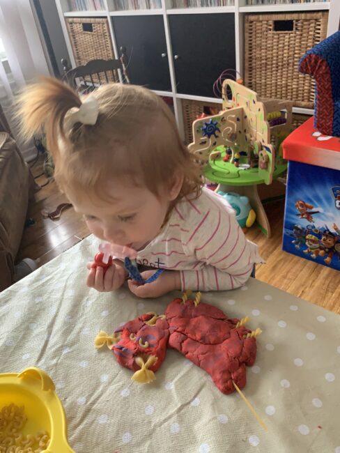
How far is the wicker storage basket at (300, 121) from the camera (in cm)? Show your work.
Edges: (292, 115), (311, 115)
Physical span ≈ 8.7 cm
Apparent span = 311 − 292 = 19 px
Focal length ≈ 380 px
Distance = focal length × physical span / apparent span = 380 × 8.7 / 19 = 174.0 cm
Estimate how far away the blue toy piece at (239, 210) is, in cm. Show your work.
Edges: (221, 190), (246, 227)
Physical span ≈ 19.2 cm
Apparent span = √((246 − 221)² + (227 − 190)²) = 45 px
Distance = focal length × physical span / apparent span = 380 × 19.2 / 45 = 162.1 cm
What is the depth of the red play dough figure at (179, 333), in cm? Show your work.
Edges: (97, 335), (256, 355)
Physical span ≈ 22.8 cm
Apparent span = √((256 − 97)² + (355 − 335)²) = 160 px
Distance = focal length × physical span / apparent span = 380 × 22.8 / 160 = 54.1 cm
